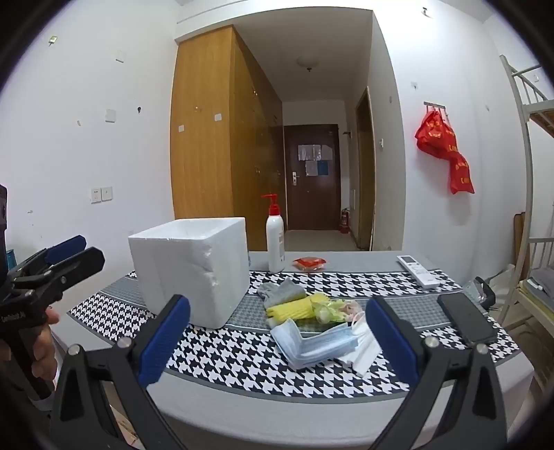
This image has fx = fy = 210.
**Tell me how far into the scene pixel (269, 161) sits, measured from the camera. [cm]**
278.3 cm

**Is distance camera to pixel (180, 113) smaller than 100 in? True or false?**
True

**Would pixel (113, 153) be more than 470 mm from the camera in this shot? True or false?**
True

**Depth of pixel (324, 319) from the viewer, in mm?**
307 mm

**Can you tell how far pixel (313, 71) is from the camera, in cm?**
226.6 cm

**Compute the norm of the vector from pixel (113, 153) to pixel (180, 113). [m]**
0.749 m

